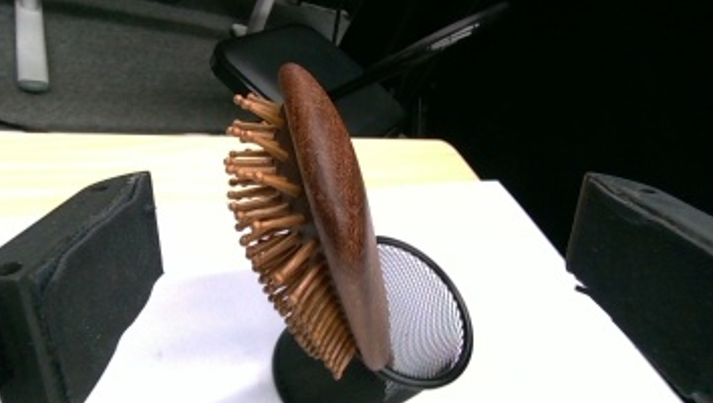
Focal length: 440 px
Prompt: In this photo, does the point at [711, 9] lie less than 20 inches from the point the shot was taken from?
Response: No.

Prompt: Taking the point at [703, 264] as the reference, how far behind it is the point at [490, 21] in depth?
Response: About 26.2 inches.

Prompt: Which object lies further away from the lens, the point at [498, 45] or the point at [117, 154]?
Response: The point at [498, 45].

